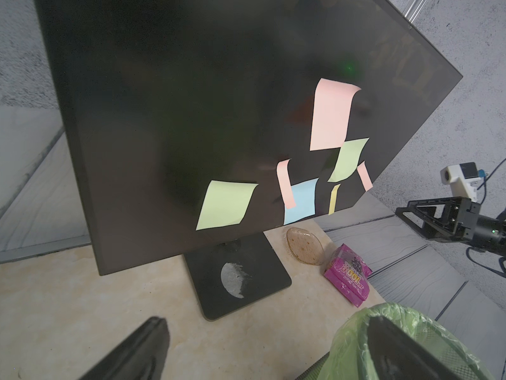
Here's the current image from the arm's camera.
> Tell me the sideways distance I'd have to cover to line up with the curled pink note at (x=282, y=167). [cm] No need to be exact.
4 centimetres to the right
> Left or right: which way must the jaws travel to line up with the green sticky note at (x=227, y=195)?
Left
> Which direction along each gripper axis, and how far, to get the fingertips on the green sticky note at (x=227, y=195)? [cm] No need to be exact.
4 centimetres to the left / 4 centimetres down / 20 centimetres forward
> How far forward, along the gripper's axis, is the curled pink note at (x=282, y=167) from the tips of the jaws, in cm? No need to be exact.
23 centimetres
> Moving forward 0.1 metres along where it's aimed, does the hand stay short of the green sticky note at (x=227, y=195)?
Yes
